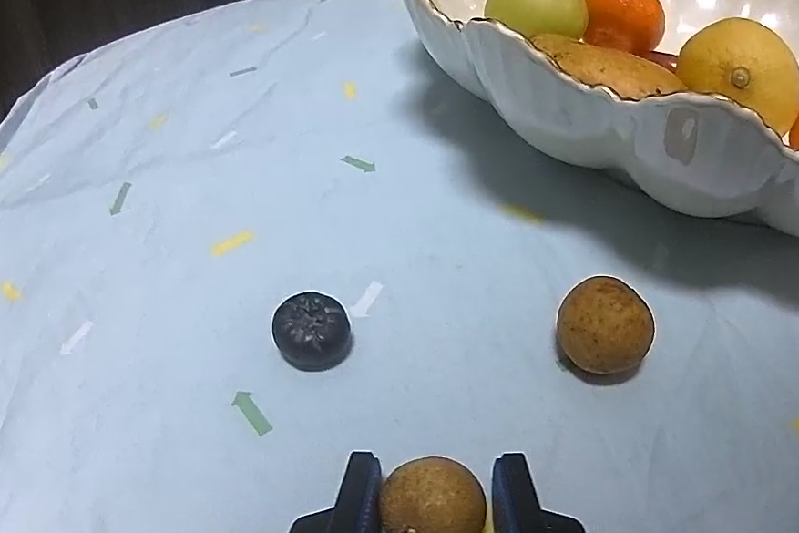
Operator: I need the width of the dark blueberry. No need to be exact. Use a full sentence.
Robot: The dark blueberry measures 0.02 m across.
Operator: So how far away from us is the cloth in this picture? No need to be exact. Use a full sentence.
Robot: The picture puts the cloth at a depth of 0.19 m.
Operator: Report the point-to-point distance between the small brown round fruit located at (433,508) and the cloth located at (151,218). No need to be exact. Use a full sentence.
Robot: Between the small brown round fruit and the cloth, the distance is 0.15 m.
